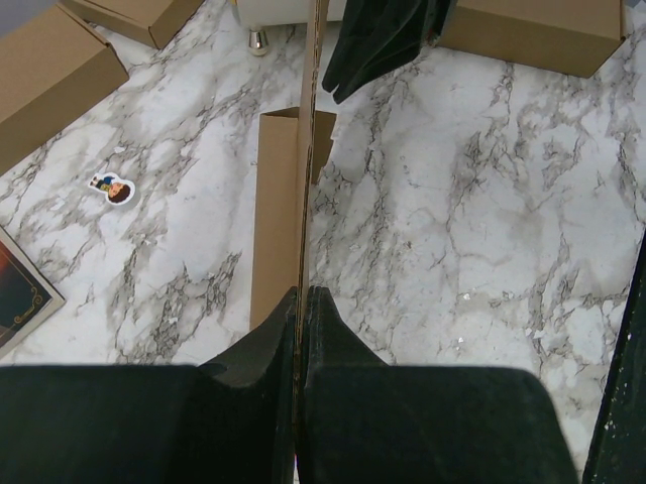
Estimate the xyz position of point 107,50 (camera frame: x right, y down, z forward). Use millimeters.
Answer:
(-237, -212, 422)

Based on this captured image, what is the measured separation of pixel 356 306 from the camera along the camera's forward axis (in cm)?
39.1

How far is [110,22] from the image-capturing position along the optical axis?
475 mm

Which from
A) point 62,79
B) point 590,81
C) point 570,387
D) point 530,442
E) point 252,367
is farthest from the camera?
point 590,81

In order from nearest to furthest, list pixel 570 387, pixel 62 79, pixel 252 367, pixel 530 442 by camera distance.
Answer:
pixel 530 442 → pixel 252 367 → pixel 570 387 → pixel 62 79

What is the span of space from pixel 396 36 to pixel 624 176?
13.19 inches

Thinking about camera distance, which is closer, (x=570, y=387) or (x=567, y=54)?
(x=570, y=387)

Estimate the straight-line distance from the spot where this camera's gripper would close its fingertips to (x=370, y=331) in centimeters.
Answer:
24.8

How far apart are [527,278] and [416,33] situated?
0.863ft

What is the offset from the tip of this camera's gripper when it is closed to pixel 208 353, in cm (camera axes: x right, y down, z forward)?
(-10.4, 8.1, 22.2)

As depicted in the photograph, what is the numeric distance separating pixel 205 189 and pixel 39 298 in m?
0.19

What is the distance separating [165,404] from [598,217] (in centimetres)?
51.1

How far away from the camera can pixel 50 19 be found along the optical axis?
42.9 centimetres

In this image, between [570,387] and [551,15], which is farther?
[551,15]

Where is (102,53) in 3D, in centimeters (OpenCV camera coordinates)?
(-24.1, -20.8, 42.1)

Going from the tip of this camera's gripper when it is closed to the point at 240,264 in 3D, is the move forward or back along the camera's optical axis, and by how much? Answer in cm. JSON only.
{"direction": "forward", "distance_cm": 25.1}

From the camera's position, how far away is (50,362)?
0.36 metres

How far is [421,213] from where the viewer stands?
426 millimetres

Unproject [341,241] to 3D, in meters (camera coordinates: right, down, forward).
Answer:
(0.016, -0.006, 0.412)

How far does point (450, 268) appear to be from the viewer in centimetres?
40.7

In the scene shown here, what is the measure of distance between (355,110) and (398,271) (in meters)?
0.20

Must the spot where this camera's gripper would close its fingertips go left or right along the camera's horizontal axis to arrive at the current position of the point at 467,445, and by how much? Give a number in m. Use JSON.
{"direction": "right", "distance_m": 0.018}

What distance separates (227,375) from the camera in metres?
0.07

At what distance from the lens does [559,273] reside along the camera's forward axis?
41.0 cm

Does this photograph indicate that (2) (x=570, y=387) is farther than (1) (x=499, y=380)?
Yes

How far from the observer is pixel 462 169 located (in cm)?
44.5

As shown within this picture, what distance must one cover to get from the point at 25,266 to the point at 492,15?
55.5cm
